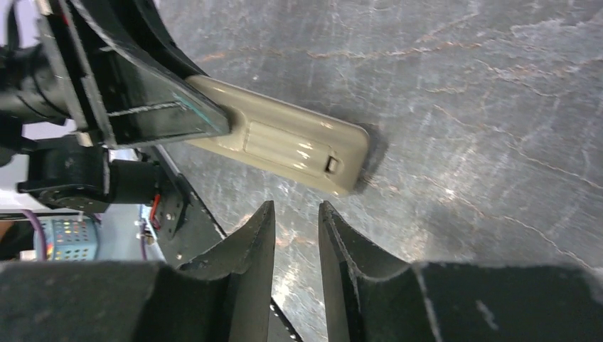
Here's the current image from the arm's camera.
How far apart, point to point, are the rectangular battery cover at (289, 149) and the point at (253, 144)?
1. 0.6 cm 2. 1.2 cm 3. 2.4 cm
3. 2.4 cm
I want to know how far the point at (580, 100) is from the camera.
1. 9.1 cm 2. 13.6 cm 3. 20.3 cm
2. 13.6 cm
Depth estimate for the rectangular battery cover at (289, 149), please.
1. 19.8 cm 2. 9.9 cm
1. 19.8 cm
